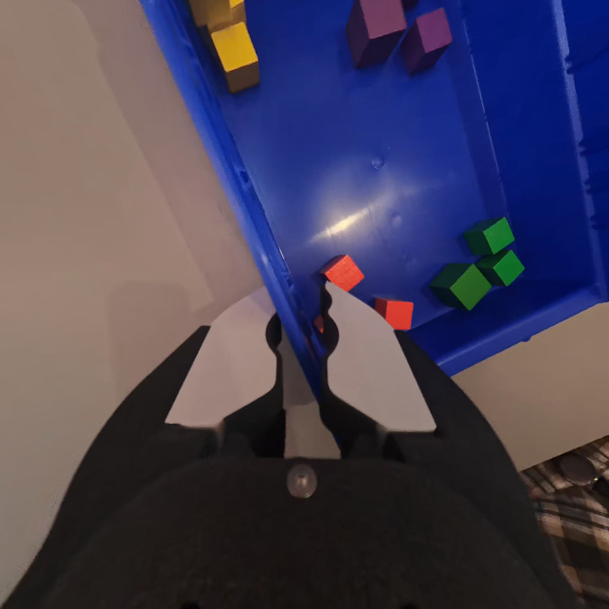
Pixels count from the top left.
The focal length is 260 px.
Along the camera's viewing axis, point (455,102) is 0.19 metres out.
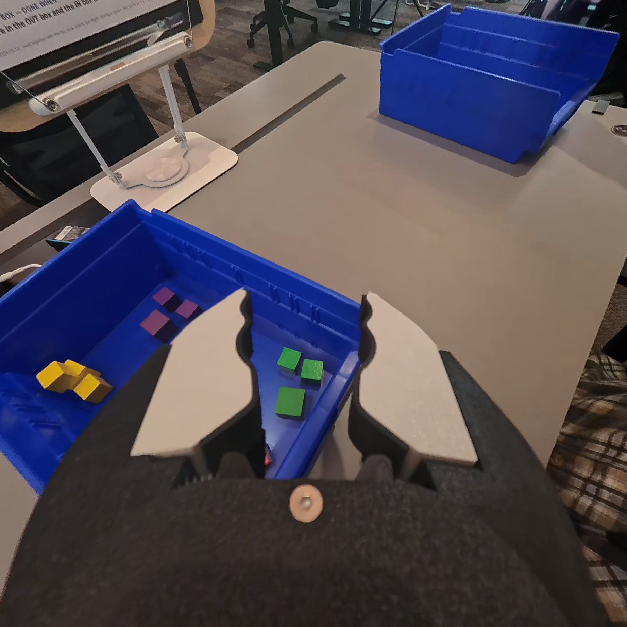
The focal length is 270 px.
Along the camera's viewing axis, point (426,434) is 0.07 metres out.
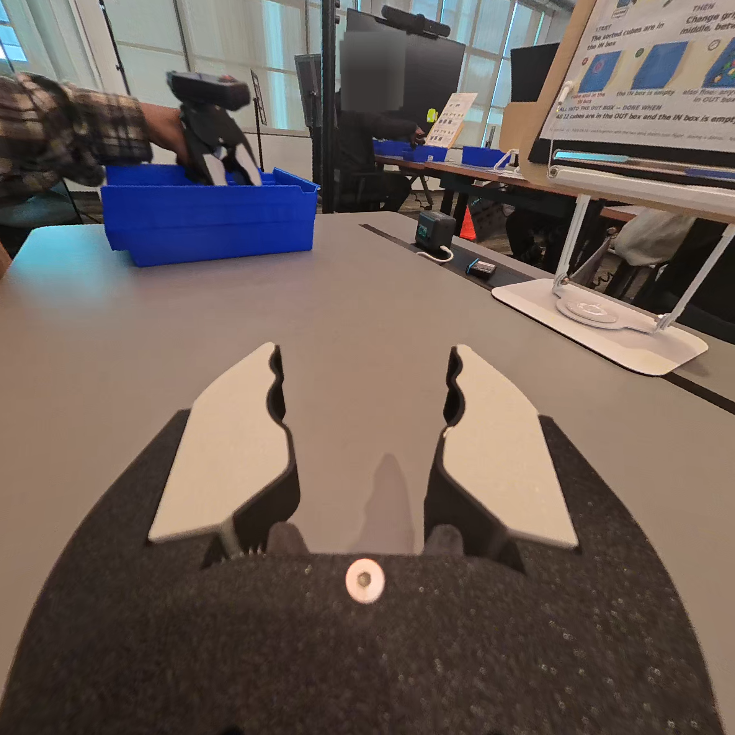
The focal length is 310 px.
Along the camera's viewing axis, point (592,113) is 0.33 metres out.
